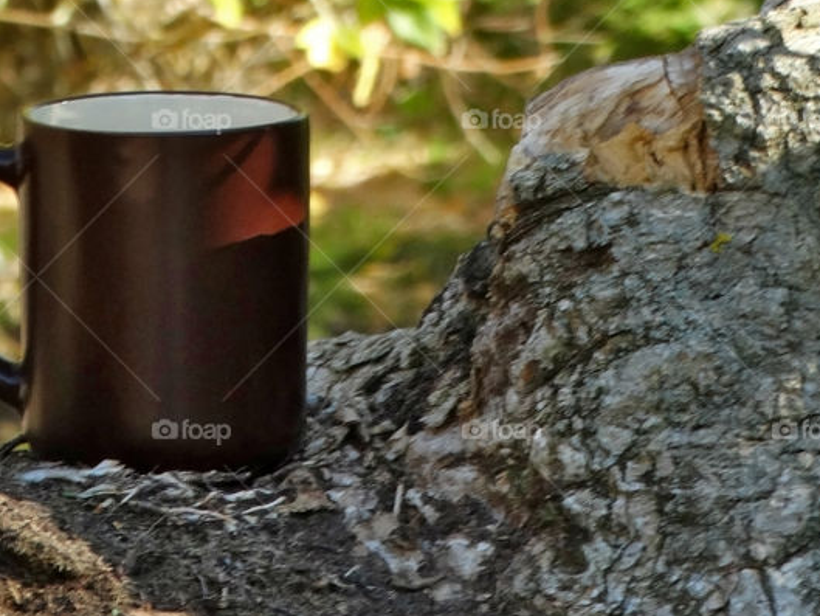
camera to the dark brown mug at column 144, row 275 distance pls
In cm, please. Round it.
About 77 centimetres

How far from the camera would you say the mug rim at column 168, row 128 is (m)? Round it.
About 0.80 metres

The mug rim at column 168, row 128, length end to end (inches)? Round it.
About 3 inches

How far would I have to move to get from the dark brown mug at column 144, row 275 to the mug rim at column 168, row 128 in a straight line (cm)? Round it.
About 5 centimetres

